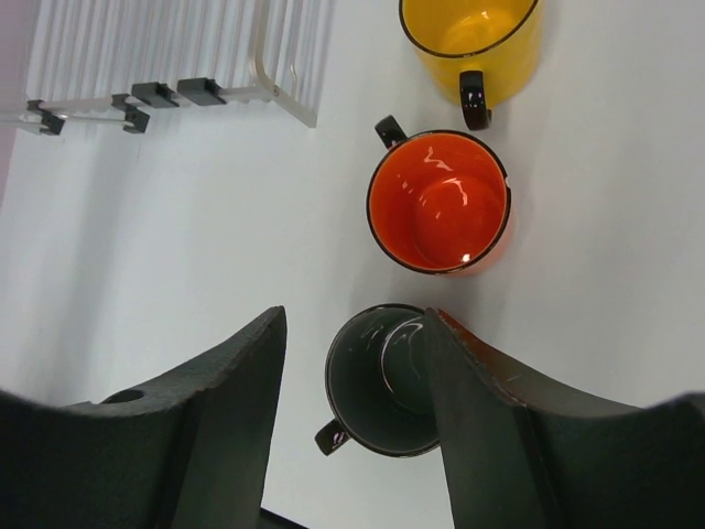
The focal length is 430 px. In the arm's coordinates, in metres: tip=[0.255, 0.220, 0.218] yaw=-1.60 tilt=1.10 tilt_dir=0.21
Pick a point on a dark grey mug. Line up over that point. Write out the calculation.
Dark grey mug: pixel (378, 391)
Going straight down, the gripper lands at: (466, 326)
Error right in the picture ≈ -0.058 m
Error up in the picture ≈ -0.046 m
Picture right, in the arm's axes = (cos(yaw), sin(yaw)) = (cos(-1.60), sin(-1.60)) = (-0.029, -1.000)
Picture up, in the arm's axes = (-sin(yaw), cos(yaw)) = (1.000, -0.029)
Move = error right × picture right + error up × picture up = -0.058 × (-0.029, -1.000) + (-0.046) × (1.000, -0.029) = (-0.044, 0.059) m
Target = tip + move = (0.255, 0.220) + (-0.044, 0.059) = (0.211, 0.279) m
Distance to move = √((-0.044)² + 0.059²) = 0.074 m
Lined up to begin with (within 0.02 m)? 0.074 ≥ 0.02, so no
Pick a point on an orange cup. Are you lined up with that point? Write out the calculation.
Orange cup: pixel (438, 195)
Going straight down, the gripper lands at: (466, 326)
Error right in the picture ≈ -0.012 m
Error up in the picture ≈ 0.098 m
Picture right, in the arm's axes = (cos(yaw), sin(yaw)) = (cos(-1.60), sin(-1.60)) = (-0.029, -1.000)
Picture up, in the arm's axes = (-sin(yaw), cos(yaw)) = (1.000, -0.029)
Move = error right × picture right + error up × picture up = -0.012 × (-0.029, -1.000) + 0.098 × (1.000, -0.029) = (0.098, 0.009) m
Target = tip + move = (0.255, 0.220) + (0.098, 0.009) = (0.353, 0.229) m
Distance to move = √(0.098² + 0.009²) = 0.098 m
Lined up (within 0.02 m)? 0.098 ≥ 0.02, so no
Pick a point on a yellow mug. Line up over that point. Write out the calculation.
Yellow mug: pixel (474, 74)
Going straight down, the gripper lands at: (466, 326)
Error right in the picture ≈ 0.029 m
Error up in the picture ≈ 0.150 m
Picture right, in the arm's axes = (cos(yaw), sin(yaw)) = (cos(-1.60), sin(-1.60)) = (-0.029, -1.000)
Picture up, in the arm's axes = (-sin(yaw), cos(yaw)) = (1.000, -0.029)
Move = error right × picture right + error up × picture up = 0.029 × (-0.029, -1.000) + 0.150 × (1.000, -0.029) = (0.149, -0.033) m
Target = tip + move = (0.255, 0.220) + (0.149, -0.033) = (0.404, 0.187) m
Distance to move = √(0.149² + (-0.033)²) = 0.153 m
Lined up to begin with (within 0.02 m)? 0.153 ≥ 0.02, so no
